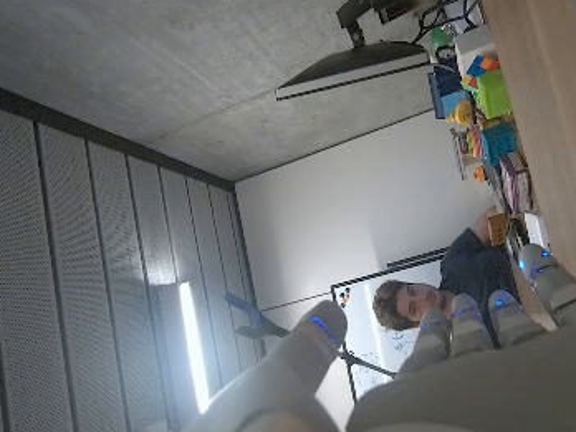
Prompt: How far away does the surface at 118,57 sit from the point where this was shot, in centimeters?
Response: 158.0 cm

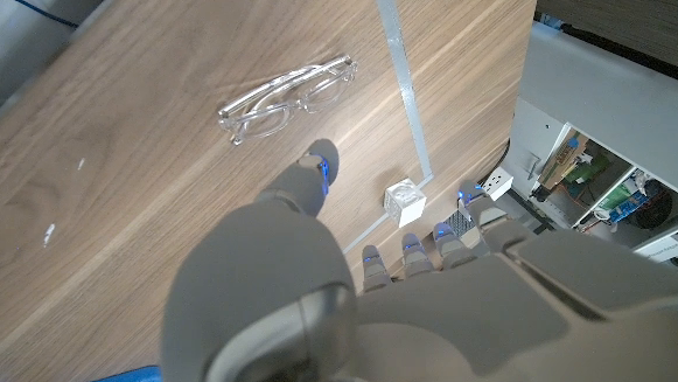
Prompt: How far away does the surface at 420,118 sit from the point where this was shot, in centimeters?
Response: 40.4 cm

